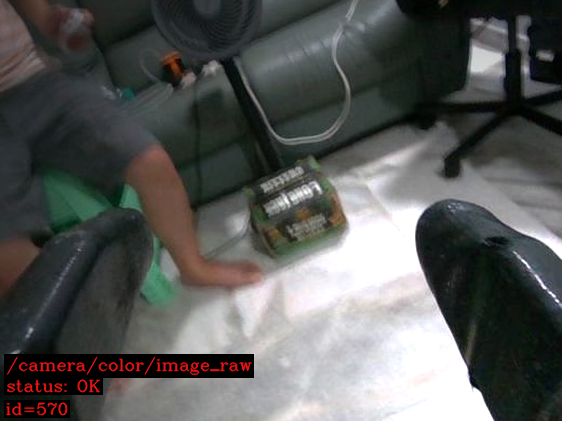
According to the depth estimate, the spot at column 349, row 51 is 130.8 cm from the camera.
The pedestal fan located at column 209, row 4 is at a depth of 99.7 cm.
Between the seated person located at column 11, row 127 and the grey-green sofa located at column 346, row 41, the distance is 92.9 cm.
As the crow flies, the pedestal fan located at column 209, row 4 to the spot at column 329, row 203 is 57.6 cm.
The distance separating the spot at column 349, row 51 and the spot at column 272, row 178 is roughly 44.4 cm.
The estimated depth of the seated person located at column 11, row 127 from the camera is 85.0 cm.
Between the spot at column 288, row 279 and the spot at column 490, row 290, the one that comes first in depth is the spot at column 490, row 290.
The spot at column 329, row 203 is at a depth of 118.8 cm.
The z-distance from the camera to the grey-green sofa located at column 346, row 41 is 130.8 cm.
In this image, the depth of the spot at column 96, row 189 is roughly 96.7 cm.
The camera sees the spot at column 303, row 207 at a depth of 118.1 cm.
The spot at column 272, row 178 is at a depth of 131.4 cm.
